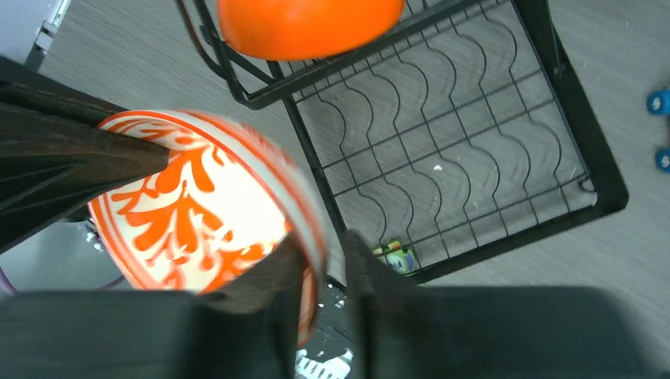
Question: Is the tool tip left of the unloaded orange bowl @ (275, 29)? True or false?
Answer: false

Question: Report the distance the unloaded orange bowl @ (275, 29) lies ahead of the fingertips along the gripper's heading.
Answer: 90 mm

